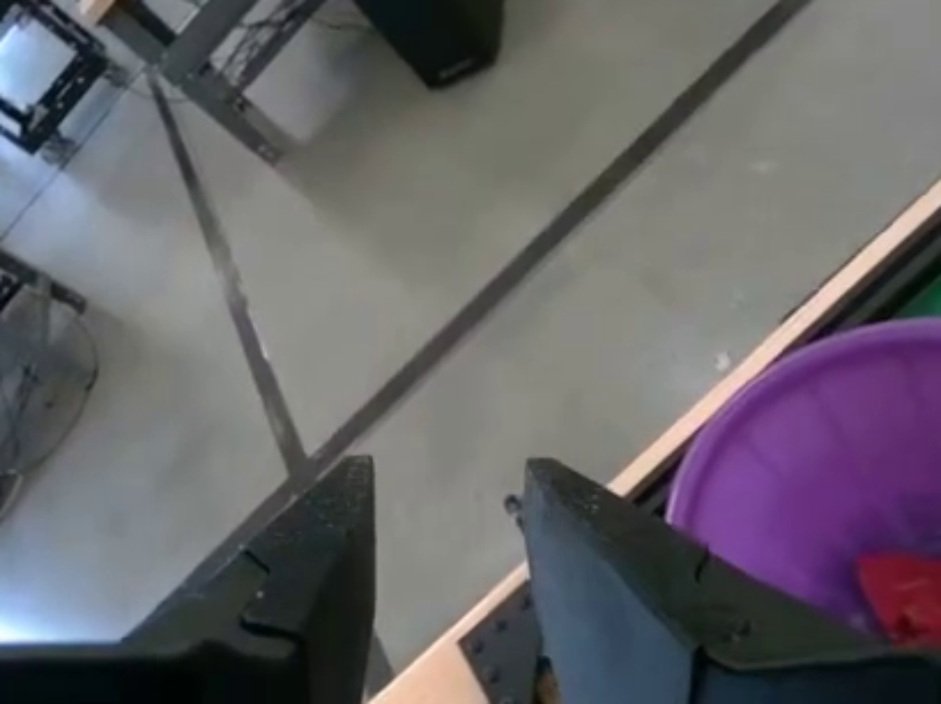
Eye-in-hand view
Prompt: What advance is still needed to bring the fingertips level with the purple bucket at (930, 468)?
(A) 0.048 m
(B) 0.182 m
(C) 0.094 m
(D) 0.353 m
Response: B

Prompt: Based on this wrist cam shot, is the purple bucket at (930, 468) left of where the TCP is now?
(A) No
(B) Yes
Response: A

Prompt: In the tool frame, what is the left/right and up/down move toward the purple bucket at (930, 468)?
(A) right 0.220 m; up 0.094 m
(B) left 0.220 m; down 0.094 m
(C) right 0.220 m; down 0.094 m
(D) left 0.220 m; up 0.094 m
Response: C

